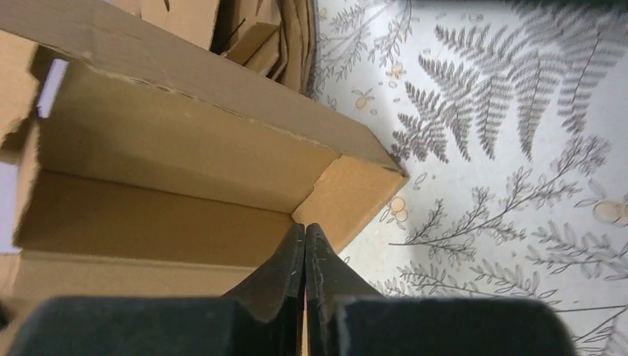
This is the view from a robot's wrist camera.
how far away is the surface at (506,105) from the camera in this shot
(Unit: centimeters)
Looks like 20.2 centimeters.
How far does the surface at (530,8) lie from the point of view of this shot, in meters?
0.200 meters.
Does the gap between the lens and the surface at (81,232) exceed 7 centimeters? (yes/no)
Yes
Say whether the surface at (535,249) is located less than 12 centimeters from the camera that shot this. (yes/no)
No
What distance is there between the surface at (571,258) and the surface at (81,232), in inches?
Best guess: 8.7 inches.
